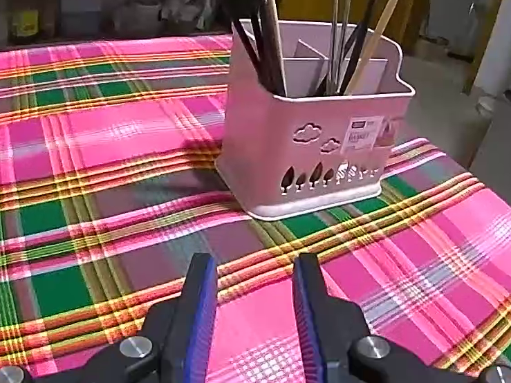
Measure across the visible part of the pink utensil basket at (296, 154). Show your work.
True size ≈ 15.6 cm
Edges: (225, 112), (397, 135)
Apparent size = √((397 − 225)² + (135 − 112)²) = 174 px
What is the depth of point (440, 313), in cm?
29.1
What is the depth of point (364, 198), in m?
0.398
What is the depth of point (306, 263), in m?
0.114
